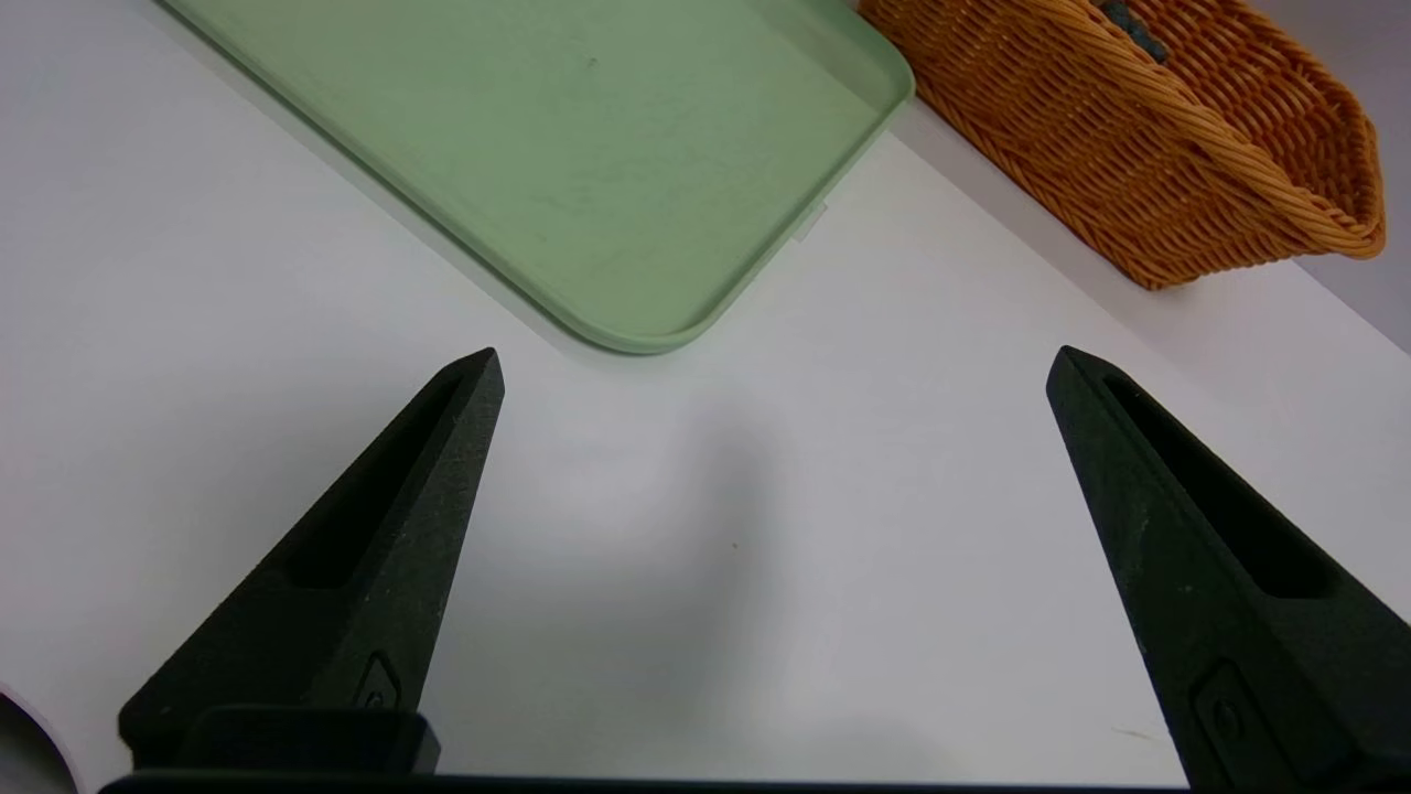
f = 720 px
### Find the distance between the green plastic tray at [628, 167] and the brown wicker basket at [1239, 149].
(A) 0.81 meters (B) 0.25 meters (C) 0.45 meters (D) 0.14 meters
(B) 0.25 meters

